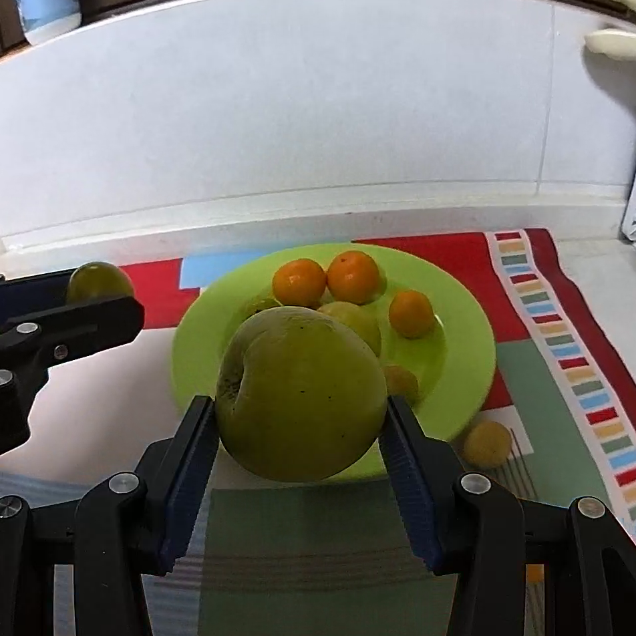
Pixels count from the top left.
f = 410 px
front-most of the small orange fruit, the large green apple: The large green apple.
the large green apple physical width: 0.05 metres.
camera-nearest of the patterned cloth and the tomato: The tomato.
